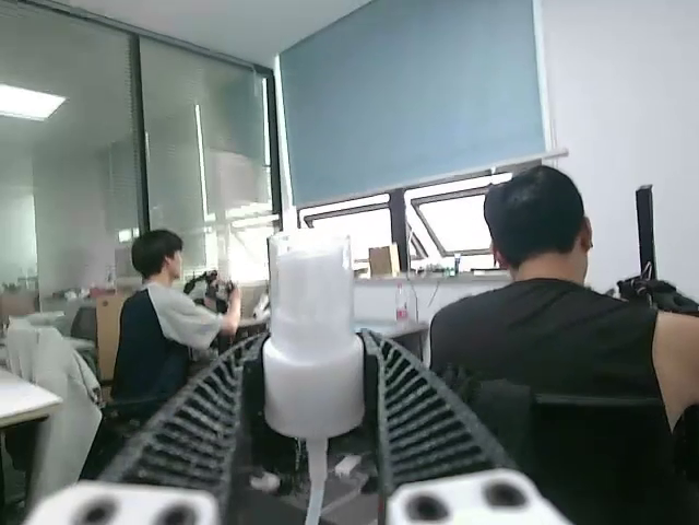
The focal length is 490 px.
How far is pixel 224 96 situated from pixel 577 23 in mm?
2209

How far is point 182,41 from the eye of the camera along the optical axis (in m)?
3.152

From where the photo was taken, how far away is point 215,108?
10.763 ft

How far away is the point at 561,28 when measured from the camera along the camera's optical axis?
2119mm

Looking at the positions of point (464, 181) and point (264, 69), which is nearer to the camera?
point (464, 181)

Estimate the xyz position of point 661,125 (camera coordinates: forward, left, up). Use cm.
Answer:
(187.2, -114.2, 52.1)

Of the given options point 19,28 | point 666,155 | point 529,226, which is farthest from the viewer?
point 19,28

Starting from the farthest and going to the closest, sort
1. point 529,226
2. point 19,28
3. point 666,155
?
point 19,28, point 666,155, point 529,226

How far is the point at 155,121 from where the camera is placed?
305.2 cm

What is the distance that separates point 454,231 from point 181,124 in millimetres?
1872

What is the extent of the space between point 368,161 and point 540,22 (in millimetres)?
1120

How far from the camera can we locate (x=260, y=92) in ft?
11.384

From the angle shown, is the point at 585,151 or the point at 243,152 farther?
the point at 243,152

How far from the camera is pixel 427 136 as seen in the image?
259.6cm

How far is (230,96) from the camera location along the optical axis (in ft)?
10.979

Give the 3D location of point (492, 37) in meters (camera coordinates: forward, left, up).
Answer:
(2.341, -0.625, 1.065)

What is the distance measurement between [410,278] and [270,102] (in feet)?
5.564

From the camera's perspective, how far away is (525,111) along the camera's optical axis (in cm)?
223.8

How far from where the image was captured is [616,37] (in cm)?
197.6

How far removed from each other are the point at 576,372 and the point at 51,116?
2.998 meters

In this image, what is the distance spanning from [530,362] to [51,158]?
285.6 centimetres

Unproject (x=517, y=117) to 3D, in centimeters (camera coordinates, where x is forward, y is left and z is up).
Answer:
(226.8, -72.1, 66.6)

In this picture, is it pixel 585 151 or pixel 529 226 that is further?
pixel 585 151
